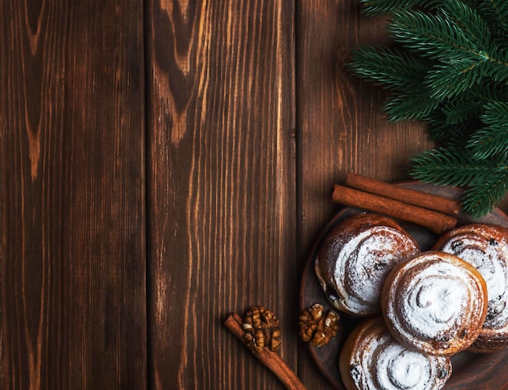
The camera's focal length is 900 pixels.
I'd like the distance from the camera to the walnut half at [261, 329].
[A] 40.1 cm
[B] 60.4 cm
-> B
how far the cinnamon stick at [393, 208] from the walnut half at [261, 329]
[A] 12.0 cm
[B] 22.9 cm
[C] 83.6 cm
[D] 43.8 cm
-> A
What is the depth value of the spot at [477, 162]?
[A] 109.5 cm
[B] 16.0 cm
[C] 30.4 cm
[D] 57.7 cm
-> D
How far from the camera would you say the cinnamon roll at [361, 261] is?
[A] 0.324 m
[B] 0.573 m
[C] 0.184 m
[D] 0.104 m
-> B
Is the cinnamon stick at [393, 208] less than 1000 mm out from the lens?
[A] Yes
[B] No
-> A
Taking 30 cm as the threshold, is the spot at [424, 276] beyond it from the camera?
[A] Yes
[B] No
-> A
